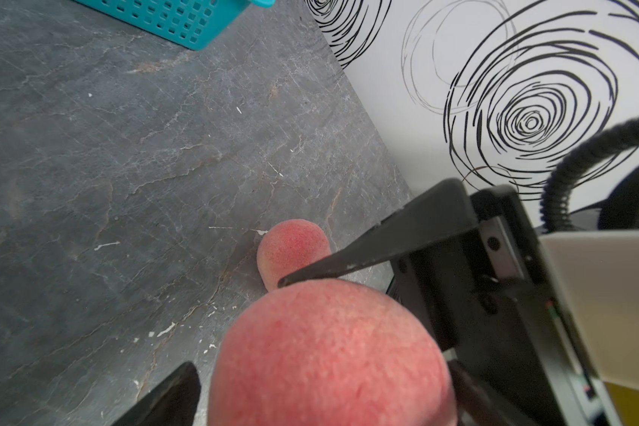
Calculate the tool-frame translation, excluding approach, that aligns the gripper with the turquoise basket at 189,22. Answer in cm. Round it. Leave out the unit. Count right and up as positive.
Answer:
(-13, 15)
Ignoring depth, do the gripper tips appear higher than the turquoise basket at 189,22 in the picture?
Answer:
no
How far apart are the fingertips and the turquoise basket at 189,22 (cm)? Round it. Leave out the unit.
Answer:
32
